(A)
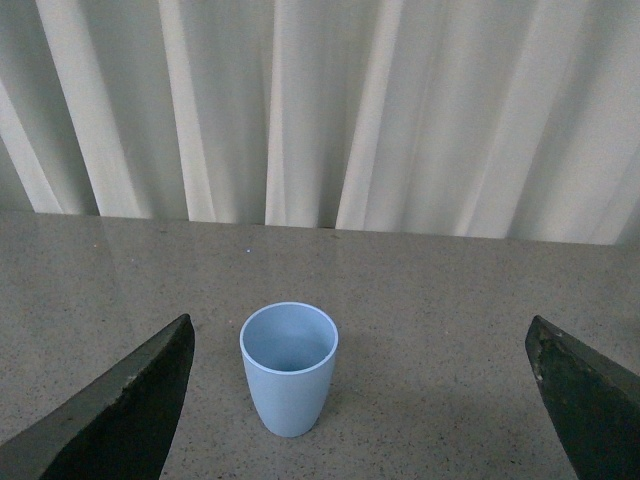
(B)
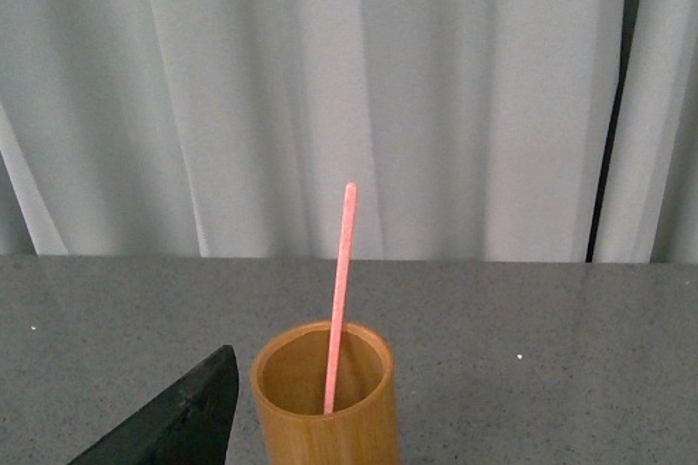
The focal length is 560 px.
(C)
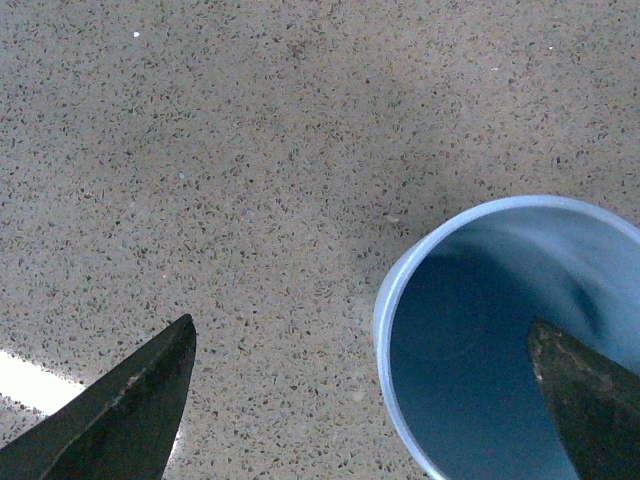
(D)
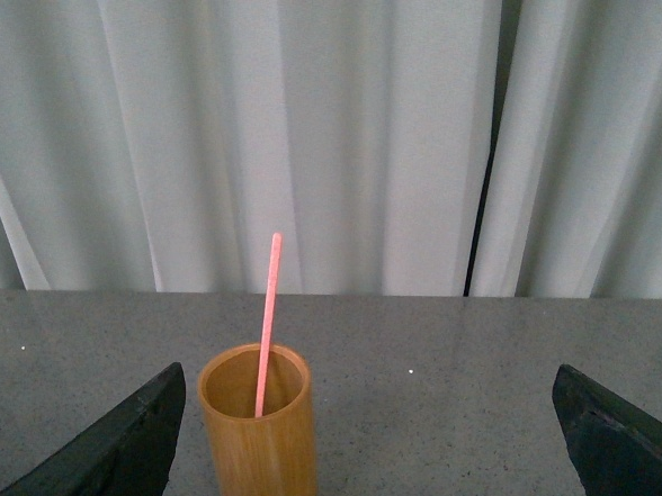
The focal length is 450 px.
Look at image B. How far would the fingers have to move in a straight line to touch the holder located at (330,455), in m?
About 0.225 m.

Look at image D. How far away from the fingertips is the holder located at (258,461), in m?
About 0.232 m.

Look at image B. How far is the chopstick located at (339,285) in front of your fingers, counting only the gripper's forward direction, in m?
About 0.206 m.

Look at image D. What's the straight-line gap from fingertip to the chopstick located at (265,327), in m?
About 0.251 m.

